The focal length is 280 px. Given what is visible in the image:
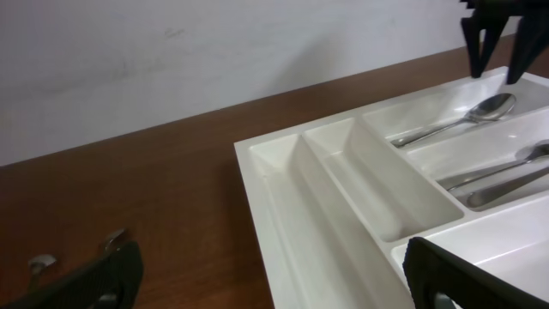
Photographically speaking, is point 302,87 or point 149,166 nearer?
point 149,166

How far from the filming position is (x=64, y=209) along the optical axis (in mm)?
410

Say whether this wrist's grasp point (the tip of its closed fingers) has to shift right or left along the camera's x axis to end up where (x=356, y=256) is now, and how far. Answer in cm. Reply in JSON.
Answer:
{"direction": "right", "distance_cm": 7.6}

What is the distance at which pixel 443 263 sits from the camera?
0.075 meters

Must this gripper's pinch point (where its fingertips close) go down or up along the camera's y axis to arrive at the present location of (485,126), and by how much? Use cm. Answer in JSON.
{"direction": "up", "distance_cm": 6.8}

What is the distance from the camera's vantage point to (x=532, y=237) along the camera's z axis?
0.243 m

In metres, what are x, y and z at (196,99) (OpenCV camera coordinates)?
(-0.166, -0.119, 0.589)

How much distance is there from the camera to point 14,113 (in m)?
0.518

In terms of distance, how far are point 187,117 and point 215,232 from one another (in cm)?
35.1

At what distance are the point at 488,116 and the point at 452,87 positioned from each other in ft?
0.216

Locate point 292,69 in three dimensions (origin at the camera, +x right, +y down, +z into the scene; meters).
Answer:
(0.036, -0.185, 0.605)

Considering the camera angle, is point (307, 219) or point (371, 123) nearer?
point (307, 219)

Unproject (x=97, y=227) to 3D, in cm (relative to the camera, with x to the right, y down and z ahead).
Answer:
(-23.5, 9.6, 36.4)

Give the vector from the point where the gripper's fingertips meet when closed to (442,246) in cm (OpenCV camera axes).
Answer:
(13.8, 4.1, 13.1)

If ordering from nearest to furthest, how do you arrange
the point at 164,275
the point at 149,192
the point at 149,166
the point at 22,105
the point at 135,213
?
1. the point at 164,275
2. the point at 135,213
3. the point at 149,192
4. the point at 149,166
5. the point at 22,105

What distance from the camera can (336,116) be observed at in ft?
1.298

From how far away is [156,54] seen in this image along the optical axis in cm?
52.9

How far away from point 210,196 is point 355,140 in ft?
0.699

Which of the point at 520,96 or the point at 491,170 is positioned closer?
the point at 491,170

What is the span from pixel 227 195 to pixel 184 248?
0.088 meters

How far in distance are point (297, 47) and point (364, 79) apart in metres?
0.161

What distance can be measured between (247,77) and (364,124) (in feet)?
1.012

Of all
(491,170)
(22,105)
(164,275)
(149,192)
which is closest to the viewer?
(164,275)

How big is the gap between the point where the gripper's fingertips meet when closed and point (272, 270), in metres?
0.136

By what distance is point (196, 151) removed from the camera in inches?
18.84

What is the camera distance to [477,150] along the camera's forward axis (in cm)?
33.1

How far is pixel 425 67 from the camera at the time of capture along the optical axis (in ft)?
1.987
